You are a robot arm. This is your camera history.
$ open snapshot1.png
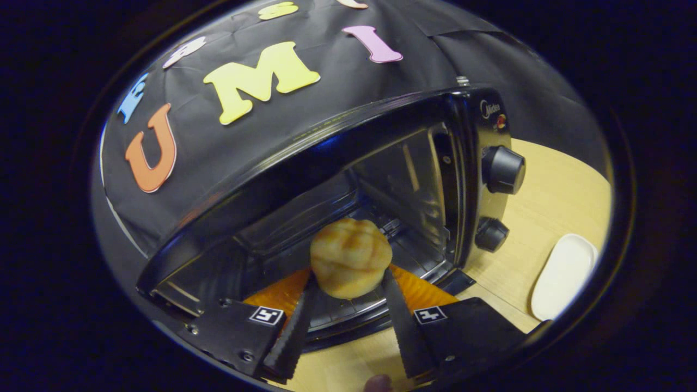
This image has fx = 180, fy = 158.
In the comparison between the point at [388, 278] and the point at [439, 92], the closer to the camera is the point at [439, 92].
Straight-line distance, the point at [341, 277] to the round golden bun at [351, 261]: 0.6 inches.
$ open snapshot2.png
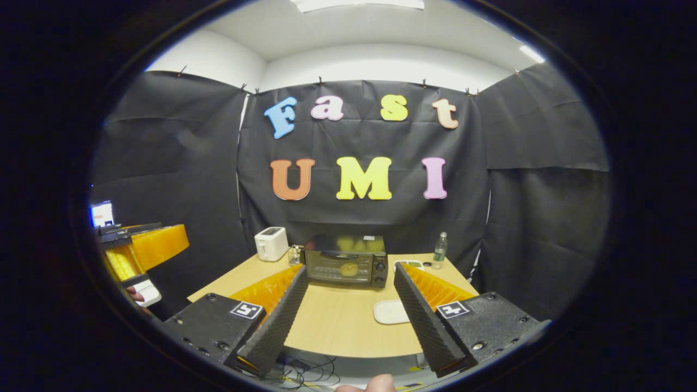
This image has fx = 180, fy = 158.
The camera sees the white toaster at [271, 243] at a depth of 31.9 inches.
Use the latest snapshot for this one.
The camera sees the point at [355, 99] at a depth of 42.3 inches.
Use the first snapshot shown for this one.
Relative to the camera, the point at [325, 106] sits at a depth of 18.6 inches.
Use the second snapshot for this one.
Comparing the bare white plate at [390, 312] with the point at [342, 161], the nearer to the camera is the bare white plate at [390, 312].
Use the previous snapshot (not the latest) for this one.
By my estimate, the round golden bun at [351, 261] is 4.8 inches from the camera.
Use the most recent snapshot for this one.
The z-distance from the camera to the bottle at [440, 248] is 29.0 inches.
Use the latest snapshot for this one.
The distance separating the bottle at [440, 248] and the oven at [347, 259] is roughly 18.3 inches.
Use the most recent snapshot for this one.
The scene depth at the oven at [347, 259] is 24.4 inches.
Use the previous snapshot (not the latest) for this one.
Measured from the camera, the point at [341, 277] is 4.7 inches away.
